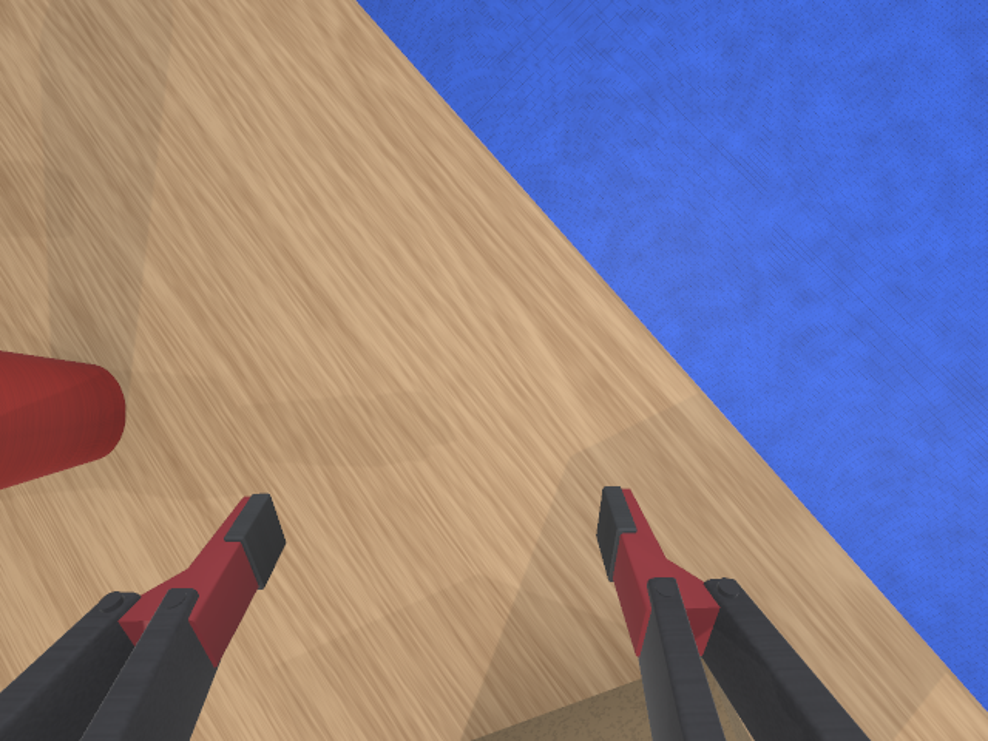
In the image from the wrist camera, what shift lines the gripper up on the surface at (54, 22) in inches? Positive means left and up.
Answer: 10.1, 6.8
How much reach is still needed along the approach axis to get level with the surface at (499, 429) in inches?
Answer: 2.7
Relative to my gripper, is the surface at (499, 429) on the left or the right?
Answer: right
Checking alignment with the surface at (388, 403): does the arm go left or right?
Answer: left
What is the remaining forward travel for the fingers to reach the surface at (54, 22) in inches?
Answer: 9.8
